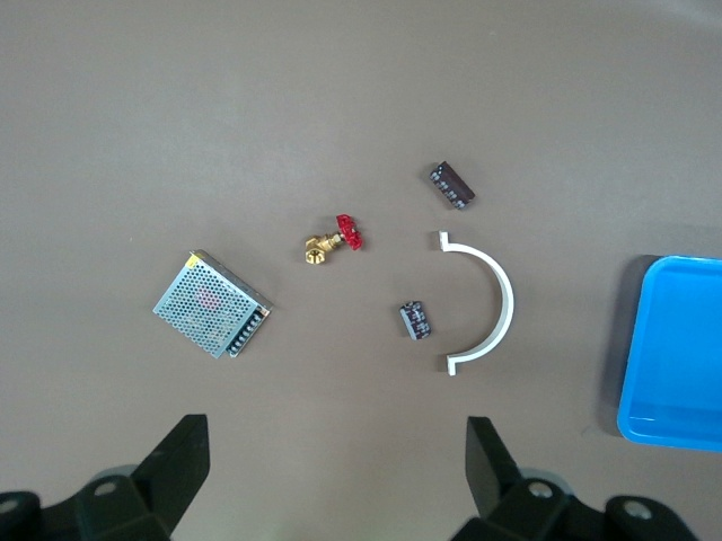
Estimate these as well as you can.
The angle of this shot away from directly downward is 7°.
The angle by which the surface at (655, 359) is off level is 1°.
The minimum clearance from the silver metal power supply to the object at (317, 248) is 7.7 cm.
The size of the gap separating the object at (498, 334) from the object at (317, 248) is 10.2 cm.
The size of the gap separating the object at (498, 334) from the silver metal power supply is 23.5 cm.
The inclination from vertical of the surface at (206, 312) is 84°.
